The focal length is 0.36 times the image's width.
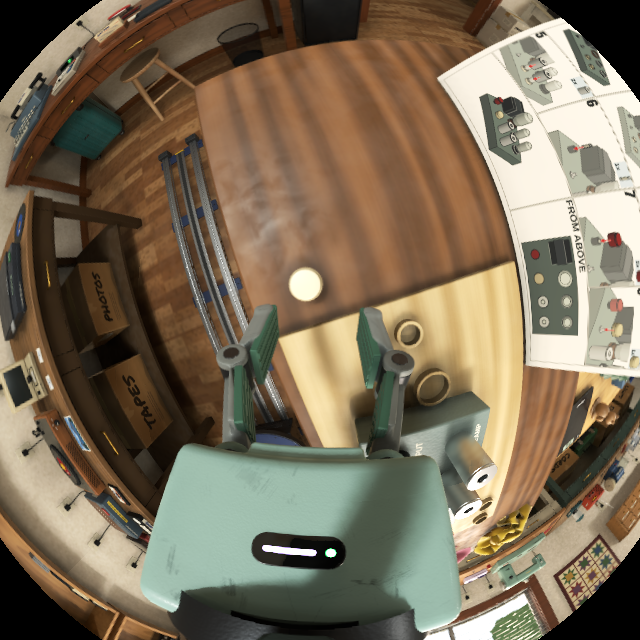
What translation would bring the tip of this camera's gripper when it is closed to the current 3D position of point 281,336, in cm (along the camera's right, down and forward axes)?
(-3.7, 0.8, 9.4)

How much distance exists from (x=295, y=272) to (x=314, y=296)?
2.8 cm

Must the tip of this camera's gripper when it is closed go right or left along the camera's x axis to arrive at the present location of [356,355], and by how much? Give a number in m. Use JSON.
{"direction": "right", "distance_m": 0.038}

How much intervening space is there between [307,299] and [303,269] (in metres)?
0.028

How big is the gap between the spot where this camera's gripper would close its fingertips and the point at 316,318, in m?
0.100

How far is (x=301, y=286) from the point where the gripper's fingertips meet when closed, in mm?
84

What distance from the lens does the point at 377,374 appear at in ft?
0.386

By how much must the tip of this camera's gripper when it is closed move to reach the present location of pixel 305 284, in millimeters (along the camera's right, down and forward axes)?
(-12, -41, 73)

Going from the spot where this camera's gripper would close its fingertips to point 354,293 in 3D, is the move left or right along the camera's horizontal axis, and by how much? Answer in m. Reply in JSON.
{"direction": "right", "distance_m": 0.036}

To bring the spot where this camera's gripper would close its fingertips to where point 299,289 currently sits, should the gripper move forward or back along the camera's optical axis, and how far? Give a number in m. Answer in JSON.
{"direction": "forward", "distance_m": 0.074}

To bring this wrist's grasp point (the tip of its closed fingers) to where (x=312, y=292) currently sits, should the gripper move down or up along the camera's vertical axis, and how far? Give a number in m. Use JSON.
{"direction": "up", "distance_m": 0.033}

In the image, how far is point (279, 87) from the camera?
0.594 ft

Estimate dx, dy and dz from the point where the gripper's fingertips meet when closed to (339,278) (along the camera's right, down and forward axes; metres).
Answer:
(0.021, -0.049, 0.091)

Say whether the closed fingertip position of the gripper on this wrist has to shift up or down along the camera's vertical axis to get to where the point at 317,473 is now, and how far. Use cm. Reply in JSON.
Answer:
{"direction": "down", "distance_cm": 2.8}

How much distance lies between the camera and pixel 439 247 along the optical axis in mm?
217

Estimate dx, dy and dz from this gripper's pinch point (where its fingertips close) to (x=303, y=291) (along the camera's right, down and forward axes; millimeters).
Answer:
(-13, -34, 74)

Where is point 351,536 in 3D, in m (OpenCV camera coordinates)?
(0.007, 0.045, 0.033)

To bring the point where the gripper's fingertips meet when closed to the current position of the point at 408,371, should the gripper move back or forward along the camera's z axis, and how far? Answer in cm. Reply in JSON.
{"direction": "back", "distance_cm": 4.2}

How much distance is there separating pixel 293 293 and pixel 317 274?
0.091 ft

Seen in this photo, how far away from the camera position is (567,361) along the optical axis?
0.570ft
